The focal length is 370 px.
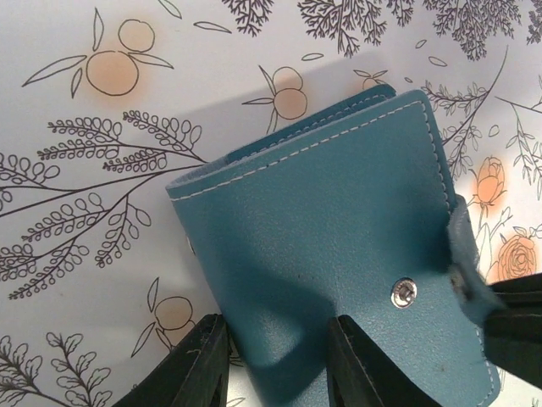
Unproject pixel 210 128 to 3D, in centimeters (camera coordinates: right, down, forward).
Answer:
(-1.6, -2.0, 9.6)

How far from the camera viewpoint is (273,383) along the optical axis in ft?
0.30

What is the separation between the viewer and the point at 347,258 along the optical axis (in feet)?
0.31

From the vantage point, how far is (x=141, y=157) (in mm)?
89

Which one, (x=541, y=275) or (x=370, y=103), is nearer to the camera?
(x=541, y=275)

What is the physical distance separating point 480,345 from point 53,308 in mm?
123

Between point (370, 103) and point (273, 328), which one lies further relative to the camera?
point (370, 103)

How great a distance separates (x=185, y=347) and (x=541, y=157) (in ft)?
0.55

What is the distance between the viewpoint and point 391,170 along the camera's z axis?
0.10m

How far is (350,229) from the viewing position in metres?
0.09

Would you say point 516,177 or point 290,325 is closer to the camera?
point 290,325

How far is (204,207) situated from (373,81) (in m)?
0.07

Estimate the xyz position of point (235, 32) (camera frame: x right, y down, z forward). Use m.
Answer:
(-0.009, -0.046, 0.098)

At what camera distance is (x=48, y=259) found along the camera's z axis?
0.08m

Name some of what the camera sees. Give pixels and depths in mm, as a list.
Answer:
- cover [318, 237]: 90 mm
- stud [403, 292]: 102 mm

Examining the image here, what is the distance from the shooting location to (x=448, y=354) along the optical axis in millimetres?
111

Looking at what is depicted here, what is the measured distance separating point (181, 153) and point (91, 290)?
0.129ft

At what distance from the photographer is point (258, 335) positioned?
3.46 inches
